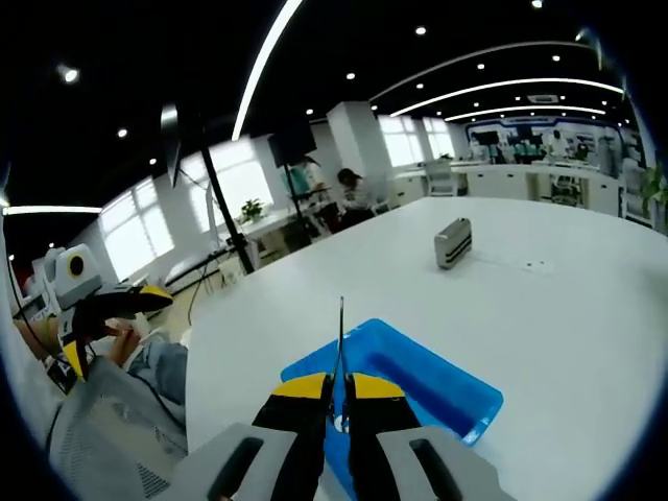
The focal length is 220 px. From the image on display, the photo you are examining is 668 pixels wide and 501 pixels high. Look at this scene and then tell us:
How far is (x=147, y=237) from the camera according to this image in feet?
9.812

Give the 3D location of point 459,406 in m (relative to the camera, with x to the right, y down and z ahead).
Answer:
(0.104, 0.118, 0.138)

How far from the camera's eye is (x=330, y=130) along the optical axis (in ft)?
14.063

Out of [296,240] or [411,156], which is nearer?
[296,240]

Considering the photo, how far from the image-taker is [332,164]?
445.0cm

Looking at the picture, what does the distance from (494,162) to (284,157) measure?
474.1cm

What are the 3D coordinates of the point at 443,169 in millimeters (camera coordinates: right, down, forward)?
(1357, -1255, 2381)

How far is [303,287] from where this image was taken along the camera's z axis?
489 mm

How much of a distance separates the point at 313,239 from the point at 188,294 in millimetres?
2671

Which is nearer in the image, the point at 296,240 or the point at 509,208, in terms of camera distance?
the point at 509,208

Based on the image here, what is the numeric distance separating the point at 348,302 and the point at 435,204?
72.8 centimetres

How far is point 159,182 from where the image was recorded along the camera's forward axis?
9.598ft

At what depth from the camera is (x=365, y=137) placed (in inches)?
139.35

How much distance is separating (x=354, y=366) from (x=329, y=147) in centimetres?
496.5

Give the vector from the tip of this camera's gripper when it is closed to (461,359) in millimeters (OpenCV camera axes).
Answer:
(134, 40, 75)

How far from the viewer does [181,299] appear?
3238 mm

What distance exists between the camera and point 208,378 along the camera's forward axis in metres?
0.275

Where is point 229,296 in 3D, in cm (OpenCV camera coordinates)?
(-30.5, 8.2, 56.9)

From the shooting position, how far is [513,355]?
6.72 inches

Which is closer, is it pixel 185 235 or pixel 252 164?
pixel 185 235

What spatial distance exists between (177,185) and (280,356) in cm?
442.6

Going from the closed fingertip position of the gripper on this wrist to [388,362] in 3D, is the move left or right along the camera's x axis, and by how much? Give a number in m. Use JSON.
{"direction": "right", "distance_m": 0.054}

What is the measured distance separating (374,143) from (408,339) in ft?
14.046

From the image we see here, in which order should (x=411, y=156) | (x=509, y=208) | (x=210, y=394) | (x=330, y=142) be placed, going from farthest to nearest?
1. (x=411, y=156)
2. (x=330, y=142)
3. (x=509, y=208)
4. (x=210, y=394)

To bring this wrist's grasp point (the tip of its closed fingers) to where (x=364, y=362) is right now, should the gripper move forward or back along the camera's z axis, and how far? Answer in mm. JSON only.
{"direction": "forward", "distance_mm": 111}

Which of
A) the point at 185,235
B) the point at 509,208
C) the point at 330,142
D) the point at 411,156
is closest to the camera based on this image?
the point at 509,208

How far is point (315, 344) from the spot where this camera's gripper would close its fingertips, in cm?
18.5
